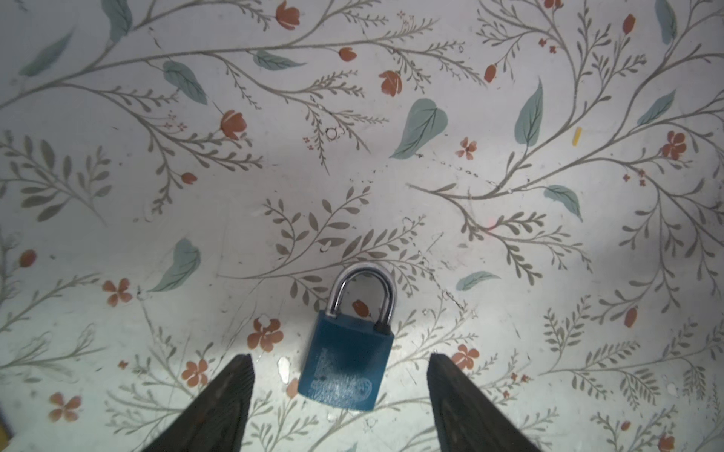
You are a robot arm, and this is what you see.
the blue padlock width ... 3.7 centimeters
